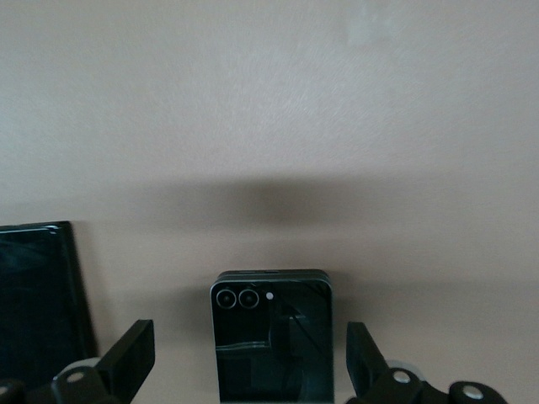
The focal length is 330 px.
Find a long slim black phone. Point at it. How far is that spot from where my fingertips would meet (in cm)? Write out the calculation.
Where the fingertips would meet: pixel (251, 329), depth ≈ 16.4 cm
Long slim black phone: pixel (272, 315), depth ≈ 18.4 cm
Ahead = object depth - fingertip depth = 18.4 - 16.4 = 2.0 cm
Right of the fingertips ≈ 1.0 cm
Down from the fingertips ≈ 0.0 cm
Distance = sqrt(ahead^2 + right^2 + down^2) = sqrt(2.0^2 + 1.0^2 + 0.0^2) = 2.2 cm
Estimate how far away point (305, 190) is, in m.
0.188
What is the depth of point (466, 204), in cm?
18.4
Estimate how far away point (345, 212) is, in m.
0.189
